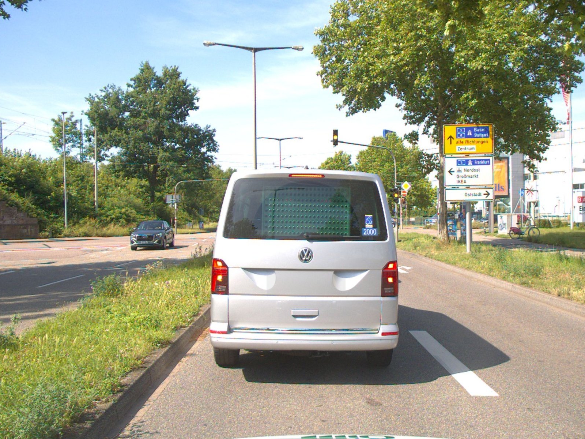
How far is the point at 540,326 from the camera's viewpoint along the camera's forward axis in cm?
845

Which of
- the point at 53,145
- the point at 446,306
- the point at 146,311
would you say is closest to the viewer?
the point at 146,311

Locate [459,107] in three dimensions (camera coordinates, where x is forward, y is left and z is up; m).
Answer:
(25.83, -7.39, 4.71)

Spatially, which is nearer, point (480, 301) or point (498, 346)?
point (498, 346)

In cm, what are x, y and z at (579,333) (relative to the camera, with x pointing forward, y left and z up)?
(810, -401, -151)

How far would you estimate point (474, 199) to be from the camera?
23.1 m

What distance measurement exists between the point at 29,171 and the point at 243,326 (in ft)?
173

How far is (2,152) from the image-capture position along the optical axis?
5763 centimetres

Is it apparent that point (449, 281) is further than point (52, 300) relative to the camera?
Yes

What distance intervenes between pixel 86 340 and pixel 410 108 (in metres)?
20.7

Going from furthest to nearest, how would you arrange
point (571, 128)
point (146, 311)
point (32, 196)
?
point (32, 196), point (571, 128), point (146, 311)

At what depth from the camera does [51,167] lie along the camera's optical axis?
5625 centimetres

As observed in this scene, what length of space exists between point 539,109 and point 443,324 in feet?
54.2

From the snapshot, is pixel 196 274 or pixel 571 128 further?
pixel 571 128

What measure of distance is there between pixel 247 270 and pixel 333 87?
2148 cm

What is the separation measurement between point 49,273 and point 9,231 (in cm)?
3329

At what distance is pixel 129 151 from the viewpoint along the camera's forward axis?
7444cm

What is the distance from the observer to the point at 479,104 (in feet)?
83.7

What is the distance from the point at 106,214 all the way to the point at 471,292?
49268 mm

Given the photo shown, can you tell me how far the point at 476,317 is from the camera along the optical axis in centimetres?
917

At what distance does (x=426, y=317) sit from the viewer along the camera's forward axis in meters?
9.17

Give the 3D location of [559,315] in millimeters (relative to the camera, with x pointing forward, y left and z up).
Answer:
(9538, -4396, -1497)

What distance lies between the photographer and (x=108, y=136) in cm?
7461
